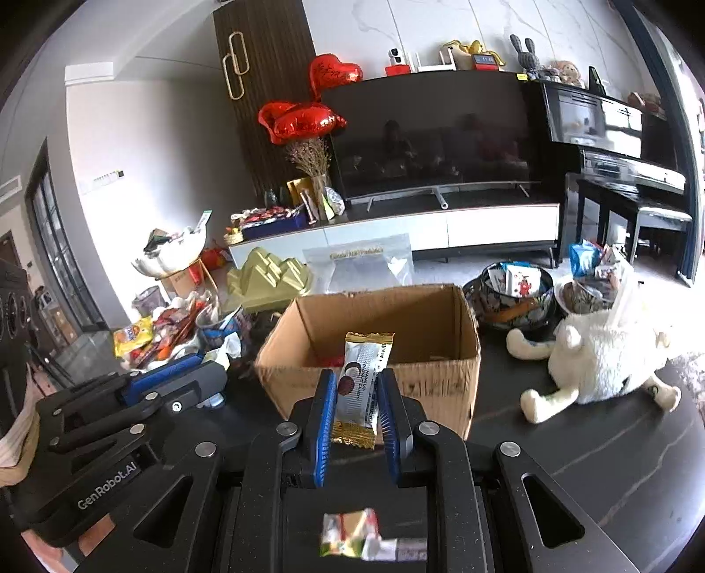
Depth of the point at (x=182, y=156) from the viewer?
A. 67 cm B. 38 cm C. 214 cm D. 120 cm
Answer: C. 214 cm
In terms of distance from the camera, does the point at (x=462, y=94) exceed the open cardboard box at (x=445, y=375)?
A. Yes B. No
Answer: A. Yes
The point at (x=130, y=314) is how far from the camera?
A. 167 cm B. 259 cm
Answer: A. 167 cm
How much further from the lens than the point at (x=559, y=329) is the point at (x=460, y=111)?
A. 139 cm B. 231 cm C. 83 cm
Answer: C. 83 cm
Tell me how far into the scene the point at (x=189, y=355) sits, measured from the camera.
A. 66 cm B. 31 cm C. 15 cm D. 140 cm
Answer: C. 15 cm
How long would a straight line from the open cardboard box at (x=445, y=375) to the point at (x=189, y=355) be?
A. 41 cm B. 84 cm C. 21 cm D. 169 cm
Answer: C. 21 cm
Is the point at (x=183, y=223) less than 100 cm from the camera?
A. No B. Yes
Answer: A. No
